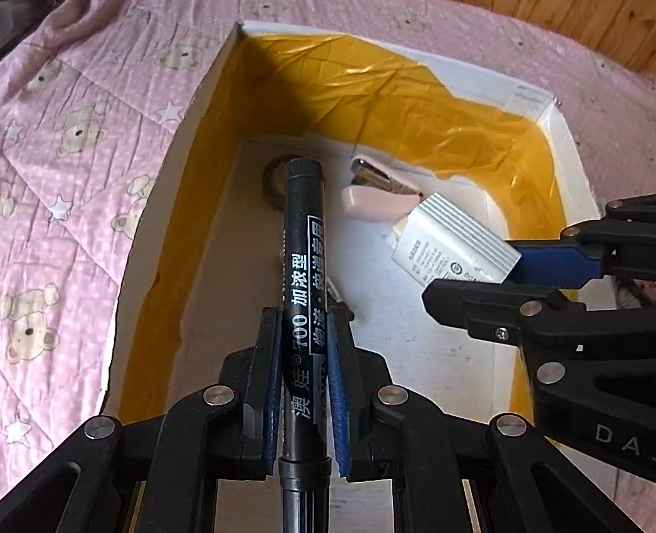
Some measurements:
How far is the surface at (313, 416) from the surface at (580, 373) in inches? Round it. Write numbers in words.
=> three inches
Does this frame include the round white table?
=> no
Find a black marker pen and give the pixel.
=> (304, 306)
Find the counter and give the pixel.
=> no counter visible
